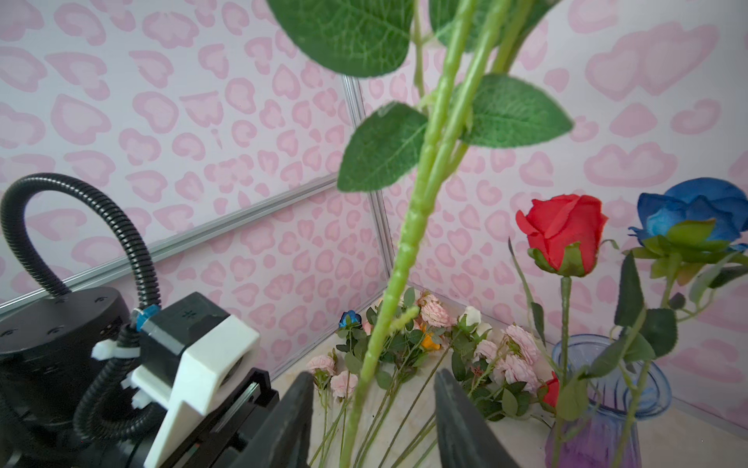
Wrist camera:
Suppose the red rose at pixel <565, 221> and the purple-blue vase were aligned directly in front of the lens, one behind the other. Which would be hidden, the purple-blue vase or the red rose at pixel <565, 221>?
The purple-blue vase
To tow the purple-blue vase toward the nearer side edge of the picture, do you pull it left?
No
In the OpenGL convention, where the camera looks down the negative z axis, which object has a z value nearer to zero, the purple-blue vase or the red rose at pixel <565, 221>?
The red rose
